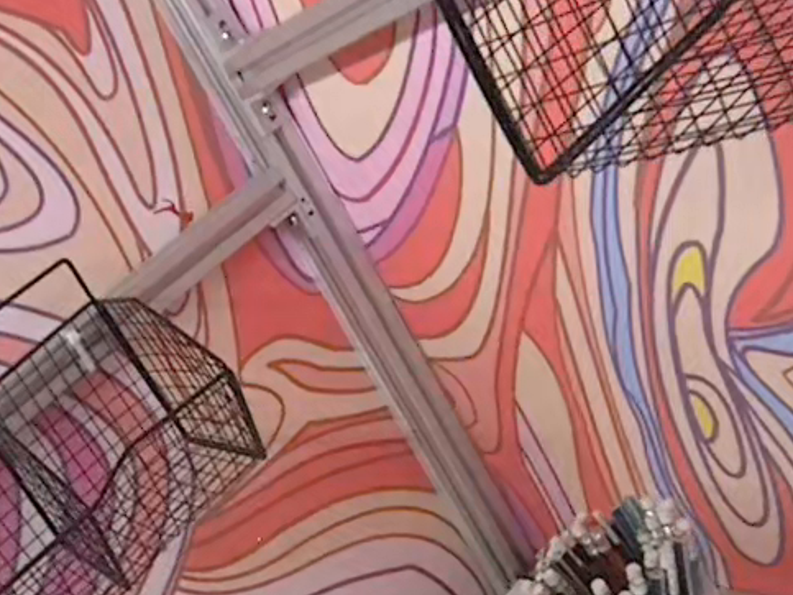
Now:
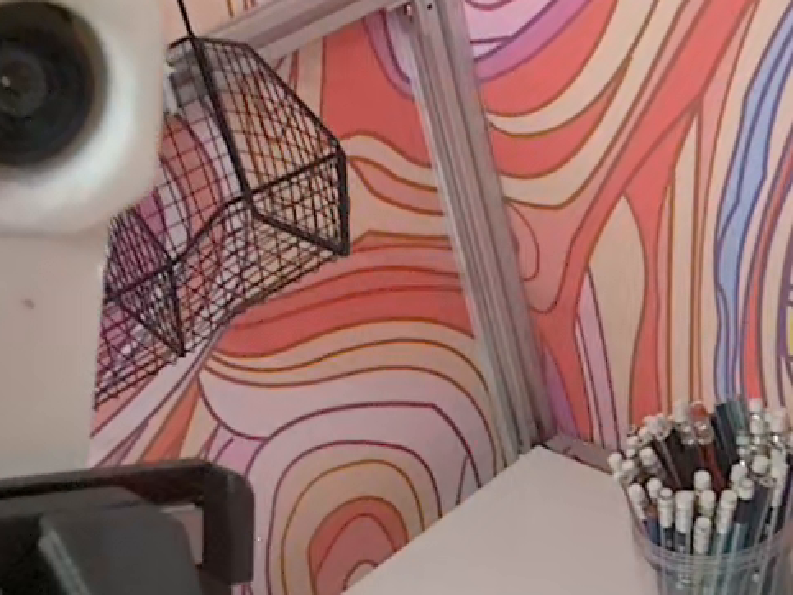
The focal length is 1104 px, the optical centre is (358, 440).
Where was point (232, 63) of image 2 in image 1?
[131, 315]
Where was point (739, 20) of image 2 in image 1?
hidden
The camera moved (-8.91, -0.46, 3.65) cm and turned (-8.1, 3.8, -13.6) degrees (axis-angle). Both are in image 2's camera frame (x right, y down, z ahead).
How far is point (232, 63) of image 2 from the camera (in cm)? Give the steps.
Same point in image 1: (131, 315)
Lens distortion: small, but non-square pixels can throw off triangulation
Depth ≈ 72.1 cm
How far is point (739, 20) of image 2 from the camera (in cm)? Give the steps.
Same point in image 1: hidden, so can't triangulate
Depth ≈ 63.6 cm
